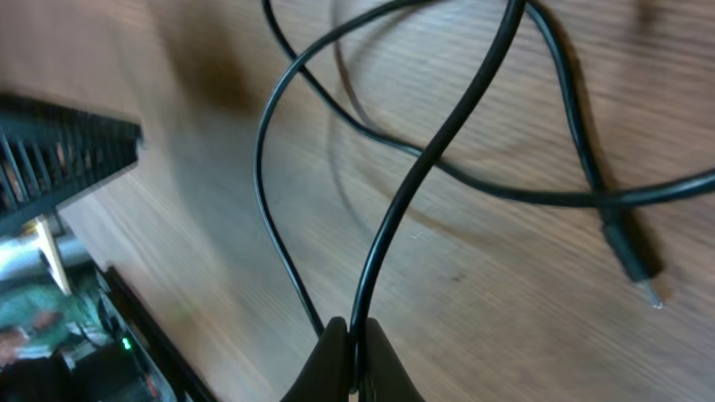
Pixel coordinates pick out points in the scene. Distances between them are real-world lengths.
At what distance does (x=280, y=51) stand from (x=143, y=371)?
0.429 metres

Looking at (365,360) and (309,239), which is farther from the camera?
(309,239)

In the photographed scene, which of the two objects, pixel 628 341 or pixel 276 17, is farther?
pixel 276 17

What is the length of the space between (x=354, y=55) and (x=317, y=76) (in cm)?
2.1

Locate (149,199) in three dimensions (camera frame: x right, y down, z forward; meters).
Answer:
(-0.187, -0.002, 0.330)

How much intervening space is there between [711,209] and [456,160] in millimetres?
63

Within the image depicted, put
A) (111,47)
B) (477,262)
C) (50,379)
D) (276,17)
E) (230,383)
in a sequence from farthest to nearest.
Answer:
(50,379)
(230,383)
(111,47)
(276,17)
(477,262)

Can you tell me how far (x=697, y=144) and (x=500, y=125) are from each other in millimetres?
44

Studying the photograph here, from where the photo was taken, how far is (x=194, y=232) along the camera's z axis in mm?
284

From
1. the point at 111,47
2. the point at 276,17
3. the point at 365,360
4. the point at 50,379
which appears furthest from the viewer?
the point at 50,379

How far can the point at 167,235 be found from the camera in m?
0.328

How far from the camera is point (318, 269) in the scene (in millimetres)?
191

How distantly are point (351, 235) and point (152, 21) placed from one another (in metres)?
0.188

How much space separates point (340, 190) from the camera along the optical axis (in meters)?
0.163

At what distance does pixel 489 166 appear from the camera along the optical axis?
11.5cm

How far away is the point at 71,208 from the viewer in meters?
0.590

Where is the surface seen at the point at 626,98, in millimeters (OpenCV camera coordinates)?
(65, -25, 88)

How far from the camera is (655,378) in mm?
103

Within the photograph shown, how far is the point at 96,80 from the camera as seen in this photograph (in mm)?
326

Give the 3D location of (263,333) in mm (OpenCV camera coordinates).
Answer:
(-67, 94, 260)

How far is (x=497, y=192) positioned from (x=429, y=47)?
0.051m

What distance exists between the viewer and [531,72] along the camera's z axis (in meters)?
0.100
